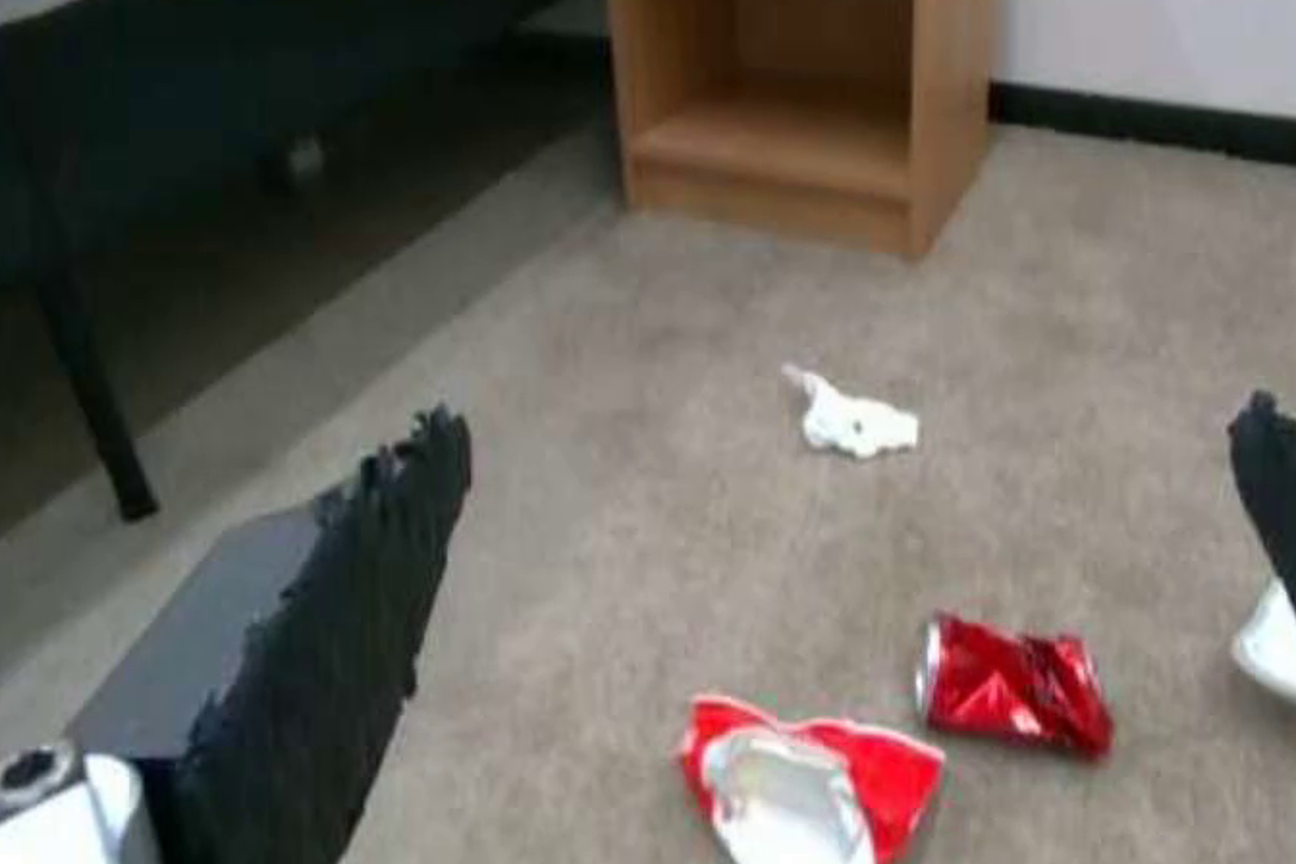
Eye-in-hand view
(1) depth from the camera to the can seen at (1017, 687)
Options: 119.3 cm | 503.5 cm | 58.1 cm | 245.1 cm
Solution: 58.1 cm
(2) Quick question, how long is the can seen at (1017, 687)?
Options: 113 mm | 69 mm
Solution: 113 mm
